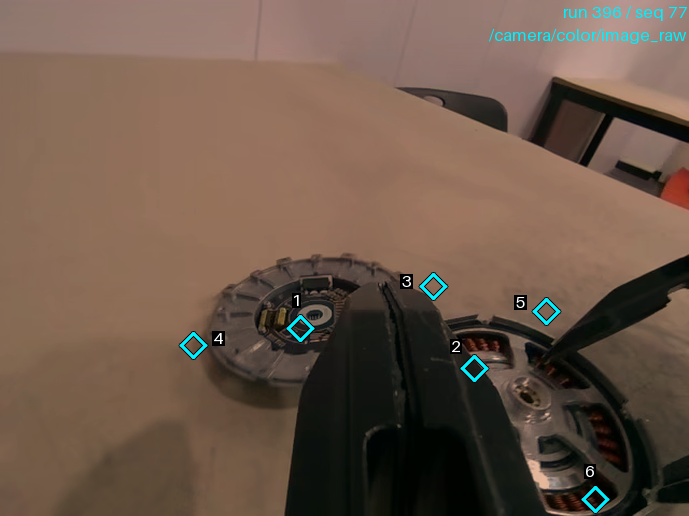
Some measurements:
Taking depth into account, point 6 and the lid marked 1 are twelve centimetres apart.
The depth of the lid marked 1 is eighteen centimetres.
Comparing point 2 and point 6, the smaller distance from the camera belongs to point 2.
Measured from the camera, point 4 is seventeen centimetres away.
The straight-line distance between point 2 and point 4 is thirteen centimetres.
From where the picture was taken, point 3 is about twenty-four centimetres away.
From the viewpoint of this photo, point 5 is twenty-five centimetres away.
